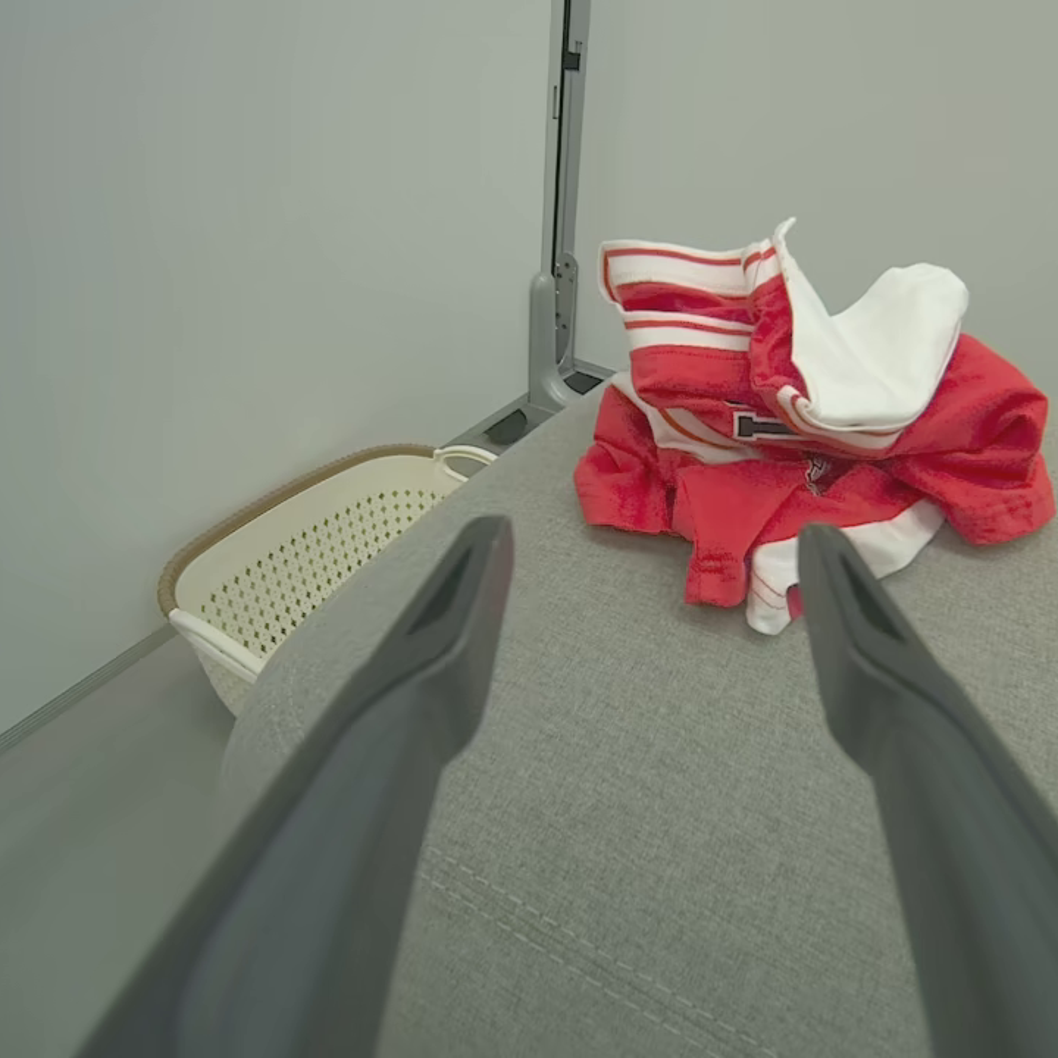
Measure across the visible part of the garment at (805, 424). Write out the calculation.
Physical span ≈ 20.8 cm
Edge pixels: (590, 449), (1043, 397)
Span in pixels = √((1043 − 590)² + (449 − 397)²) = 456 px
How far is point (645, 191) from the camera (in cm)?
95.2
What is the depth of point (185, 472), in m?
0.57
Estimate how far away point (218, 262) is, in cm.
53.6
